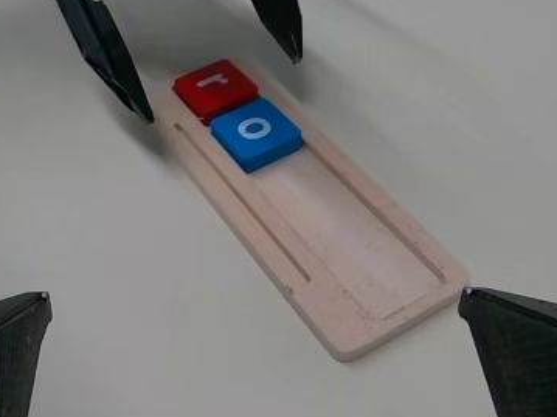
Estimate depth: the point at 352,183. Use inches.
The depth is 10.5 inches.
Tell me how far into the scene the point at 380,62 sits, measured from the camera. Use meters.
Maybe 0.318 meters.
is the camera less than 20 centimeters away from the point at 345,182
no
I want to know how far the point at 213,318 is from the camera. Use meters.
Close to 0.227 meters.
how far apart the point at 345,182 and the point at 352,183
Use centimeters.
It's about 0.4 centimeters.
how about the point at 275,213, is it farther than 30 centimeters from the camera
no
